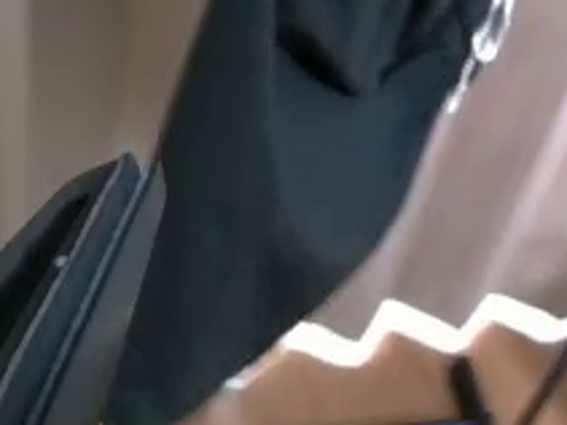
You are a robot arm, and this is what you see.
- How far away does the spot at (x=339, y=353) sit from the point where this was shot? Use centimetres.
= 147.1
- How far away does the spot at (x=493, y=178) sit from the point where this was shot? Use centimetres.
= 125.1
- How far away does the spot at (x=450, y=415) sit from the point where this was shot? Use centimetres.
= 140.6
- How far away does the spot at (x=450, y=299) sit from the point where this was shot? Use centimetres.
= 144.8
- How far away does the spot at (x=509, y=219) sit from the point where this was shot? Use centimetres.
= 127.7
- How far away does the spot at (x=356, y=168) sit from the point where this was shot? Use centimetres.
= 60.0
